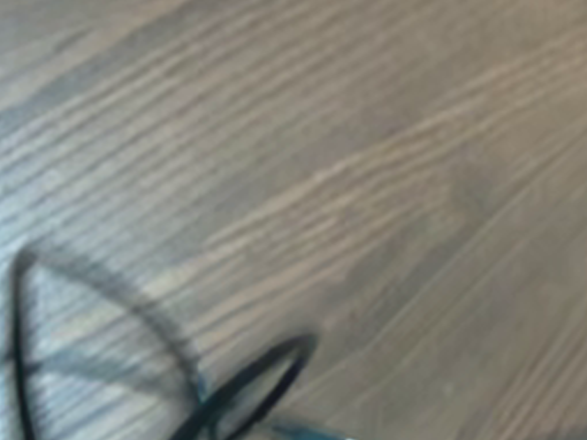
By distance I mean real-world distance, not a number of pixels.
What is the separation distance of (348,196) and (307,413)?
122 millimetres

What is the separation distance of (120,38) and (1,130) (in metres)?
0.078

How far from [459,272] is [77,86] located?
23.6 centimetres

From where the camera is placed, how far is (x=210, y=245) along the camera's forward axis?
1.224ft

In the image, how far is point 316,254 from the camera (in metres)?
0.400

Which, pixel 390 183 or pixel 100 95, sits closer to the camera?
pixel 100 95

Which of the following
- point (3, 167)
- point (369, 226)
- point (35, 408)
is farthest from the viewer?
point (369, 226)

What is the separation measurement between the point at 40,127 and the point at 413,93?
225 mm

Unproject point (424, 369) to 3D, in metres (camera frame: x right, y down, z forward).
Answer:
(0.074, 0.083, 0.412)

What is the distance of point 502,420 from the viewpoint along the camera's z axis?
427mm

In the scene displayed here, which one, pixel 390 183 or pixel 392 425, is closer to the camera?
pixel 392 425

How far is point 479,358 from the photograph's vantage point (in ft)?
1.417

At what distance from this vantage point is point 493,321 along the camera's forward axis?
444 millimetres

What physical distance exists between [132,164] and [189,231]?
42 millimetres

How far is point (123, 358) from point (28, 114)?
0.390 ft

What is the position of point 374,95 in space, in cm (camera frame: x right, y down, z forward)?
(4.9, -7.5, 44.9)

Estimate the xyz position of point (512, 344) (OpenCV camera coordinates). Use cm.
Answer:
(13.3, 7.6, 44.6)

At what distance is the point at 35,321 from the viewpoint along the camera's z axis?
326 millimetres

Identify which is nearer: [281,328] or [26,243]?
[26,243]

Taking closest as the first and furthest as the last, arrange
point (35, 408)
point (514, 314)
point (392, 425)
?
1. point (35, 408)
2. point (392, 425)
3. point (514, 314)

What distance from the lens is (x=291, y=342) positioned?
1.242 feet

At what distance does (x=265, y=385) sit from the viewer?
0.366 meters

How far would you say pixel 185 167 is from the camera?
37.9cm
